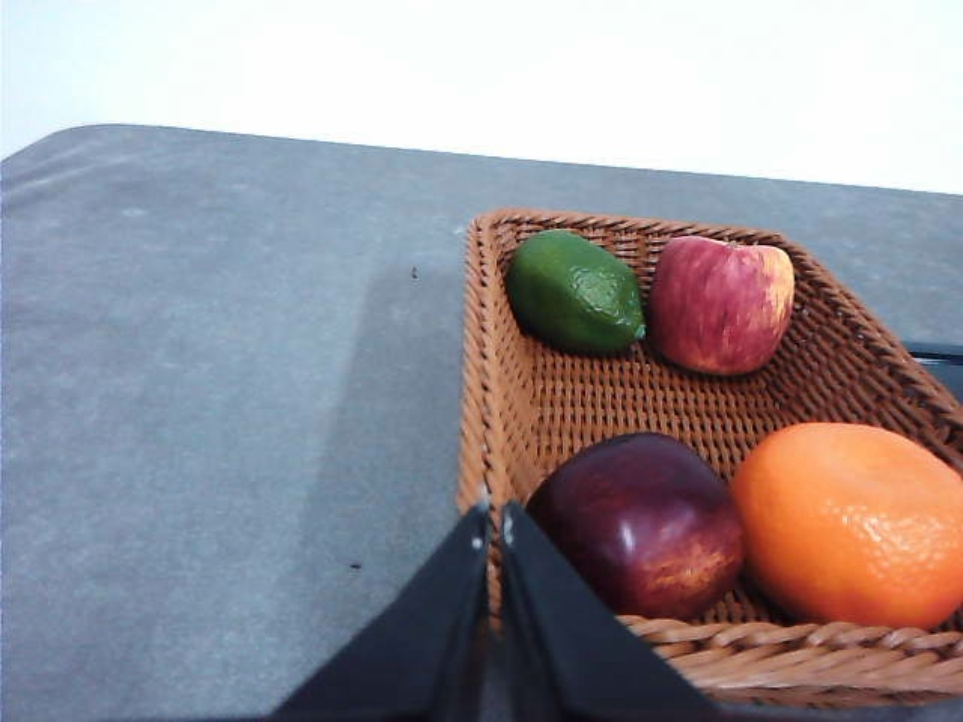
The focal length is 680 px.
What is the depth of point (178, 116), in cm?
66.9
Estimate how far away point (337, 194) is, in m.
0.575
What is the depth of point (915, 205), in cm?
70.8
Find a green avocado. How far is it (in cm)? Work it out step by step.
Pixel: (574, 294)
Edge pixels: (512, 260), (643, 334)
Apparent size = sqrt((643 - 512)^2 + (334 - 260)^2) = 150 px
Physical size ≈ 8.0 cm
Distance from the camera = focal length * physical size / apparent size = 680 * 8.0 / 150 = 36.3 cm
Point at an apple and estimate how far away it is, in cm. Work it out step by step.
Pixel: (719, 297)
Edge pixels: (648, 297), (788, 316)
Apparent size = sqrt((788 - 648)^2 + (316 - 297)^2) = 141 px
Physical size ≈ 6.8 cm
Distance from the camera = focal length * physical size / apparent size = 680 * 6.8 / 141 = 32.8 cm
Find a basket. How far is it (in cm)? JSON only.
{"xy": [536, 402], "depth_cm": 33.4}
